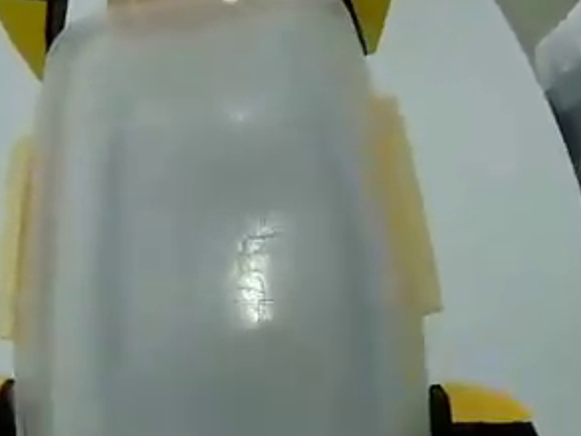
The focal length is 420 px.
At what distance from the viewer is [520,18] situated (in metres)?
1.246

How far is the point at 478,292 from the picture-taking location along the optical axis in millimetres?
173

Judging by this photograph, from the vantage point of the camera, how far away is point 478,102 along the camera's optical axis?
202 mm

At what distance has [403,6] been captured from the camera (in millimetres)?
222

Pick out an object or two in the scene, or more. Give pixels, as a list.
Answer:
- clear plastic food container [219, 278]

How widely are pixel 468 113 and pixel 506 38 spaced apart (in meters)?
0.072

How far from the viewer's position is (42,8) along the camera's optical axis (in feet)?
0.356

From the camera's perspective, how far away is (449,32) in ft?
0.710

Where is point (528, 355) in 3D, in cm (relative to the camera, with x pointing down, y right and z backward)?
(6.3, 11.1, -16.3)

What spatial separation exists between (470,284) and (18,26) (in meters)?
0.207

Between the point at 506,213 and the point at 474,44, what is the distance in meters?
0.102

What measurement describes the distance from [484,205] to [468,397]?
0.114 m

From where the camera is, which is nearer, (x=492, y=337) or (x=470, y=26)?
(x=492, y=337)

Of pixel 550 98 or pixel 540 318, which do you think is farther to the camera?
pixel 550 98

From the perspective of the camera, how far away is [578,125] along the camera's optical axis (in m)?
0.199

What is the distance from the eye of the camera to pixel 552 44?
0.222 meters

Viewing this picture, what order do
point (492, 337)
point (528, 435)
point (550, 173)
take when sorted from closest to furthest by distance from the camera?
point (528, 435) < point (492, 337) < point (550, 173)

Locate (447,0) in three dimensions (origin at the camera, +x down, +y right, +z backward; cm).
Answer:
(-13.2, 10.3, -22.5)
